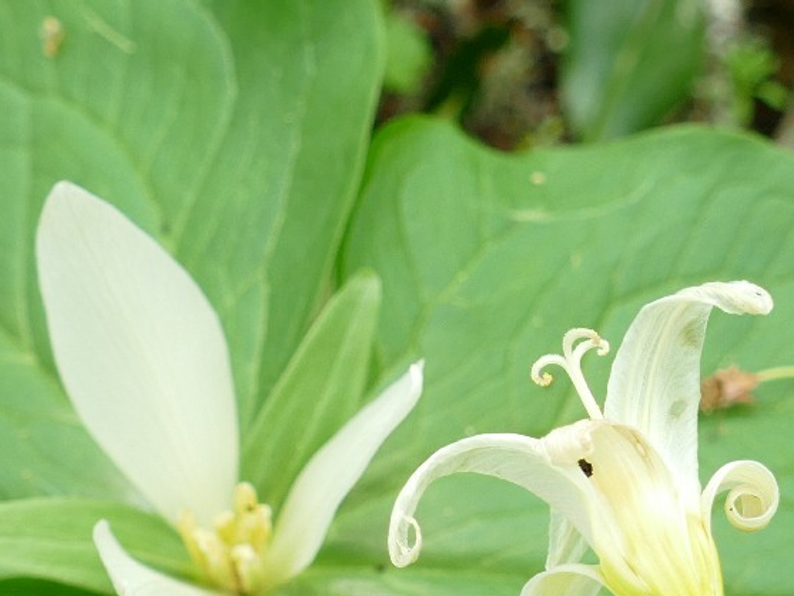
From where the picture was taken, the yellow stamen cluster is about 22.1cm away.
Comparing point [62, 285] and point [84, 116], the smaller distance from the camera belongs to point [62, 285].
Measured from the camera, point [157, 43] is 25.6cm away.
